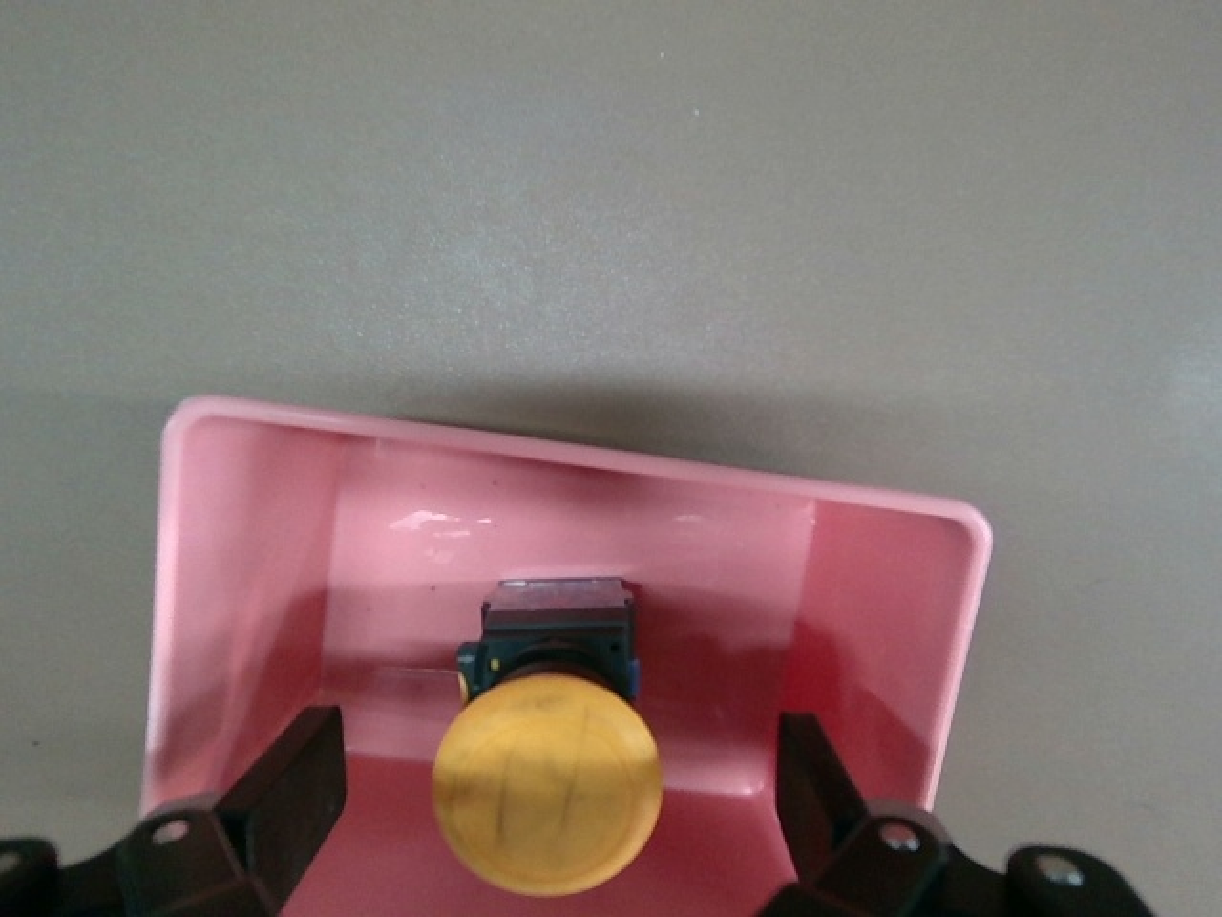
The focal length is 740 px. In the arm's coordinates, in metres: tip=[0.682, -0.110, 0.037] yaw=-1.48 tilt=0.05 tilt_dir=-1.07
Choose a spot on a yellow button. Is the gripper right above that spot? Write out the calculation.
Yellow button: at (545, 772)
Going straight down, the gripper lands at: (567, 730)
Gap right in the picture ~ -0.003 m
Gap up in the picture ~ 0.012 m, ignoring height (the point only appears below the landing spot because of the viewpoint)
Picture right, in the arm's axes = (cos(yaw), sin(yaw)) = (cos(-1.48), sin(-1.48)) = (0.091, -0.996)
Picture up, in the arm's axes = (-sin(yaw), cos(yaw)) = (0.996, 0.091)
Move = gap right * picture right + gap up * picture up = -0.003 * (0.091, -0.996) + 0.012 * (0.996, 0.091) = (0.012, 0.004) m
Target = tip + move = (0.682, -0.110) + (0.012, 0.004) = (0.694, -0.106) m
Distance to move = sqrt(0.012**2 + 0.004**2) = 0.013 m
Lined up (within 0.02 m)? 0.013 < 0.02, so yes
